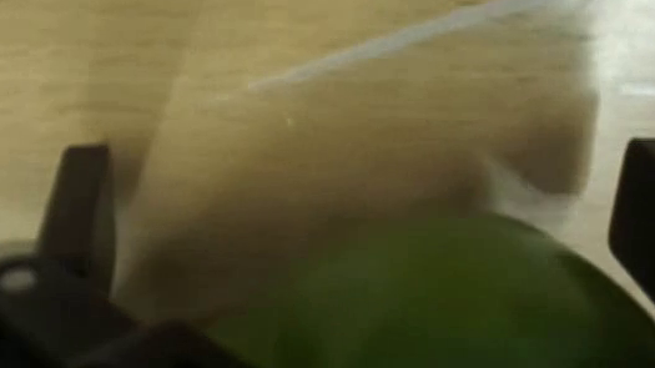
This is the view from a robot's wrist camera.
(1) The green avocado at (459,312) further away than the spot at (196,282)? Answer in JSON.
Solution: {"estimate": false}
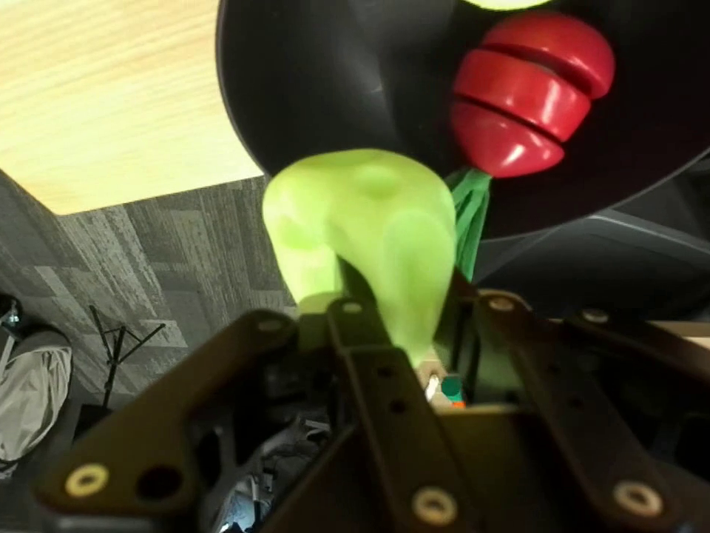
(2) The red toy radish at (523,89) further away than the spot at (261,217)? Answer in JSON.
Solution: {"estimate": false}
